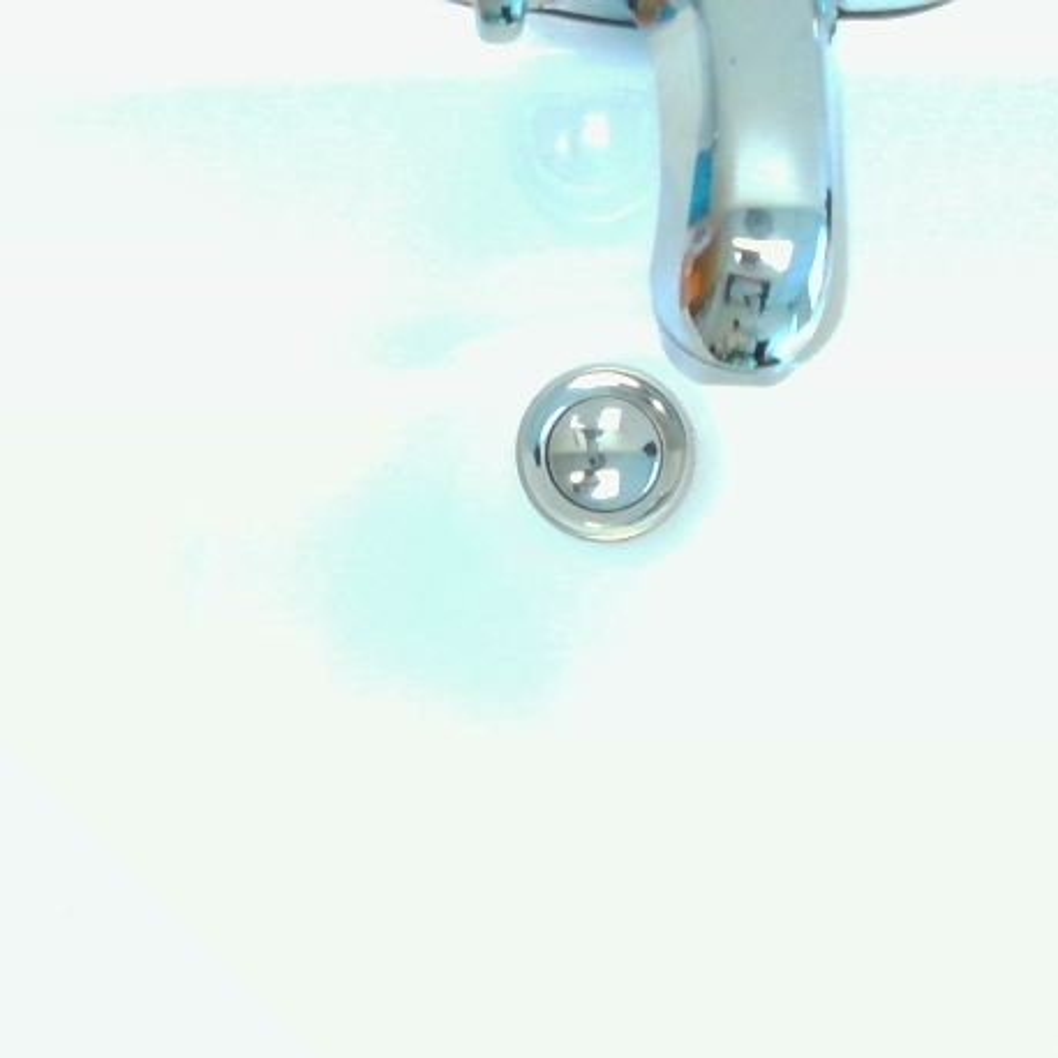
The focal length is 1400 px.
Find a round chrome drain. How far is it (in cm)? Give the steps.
Pixel: (604, 437)
Opposite edges: (543, 392), (667, 516)
Apparent size = √((667 - 543)² + (516 - 392)²) = 175 px
Real size ≈ 6.3 cm
Depth = focal length · real size / apparent size = 1400 · 6.3 / 175 = 50.4 cm
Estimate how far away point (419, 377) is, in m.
0.512
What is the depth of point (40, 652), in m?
0.509
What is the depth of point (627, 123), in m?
0.518
